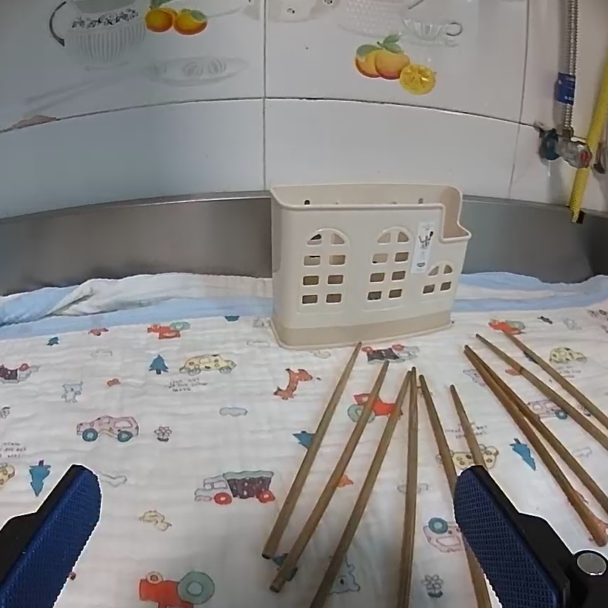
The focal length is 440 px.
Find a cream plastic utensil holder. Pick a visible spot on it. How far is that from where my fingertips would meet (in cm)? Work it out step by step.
Where the fingertips would meet: at (276, 460), depth ≈ 13.1 cm
Cream plastic utensil holder: at (365, 258), depth ≈ 37.7 cm
Forward = object depth − fingertip depth = 37.7 − 13.1 = 24.6 cm
Right of the fingertips ≈ 7.8 cm
Down from the fingertips ≈ -11.1 cm
Total distance = √(forward² + right² + down²) = √(24.6² + 7.8² + (-11.1)²) = 28.1 cm
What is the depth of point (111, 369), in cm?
39.4
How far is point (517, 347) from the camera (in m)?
0.427
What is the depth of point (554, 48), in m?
0.394
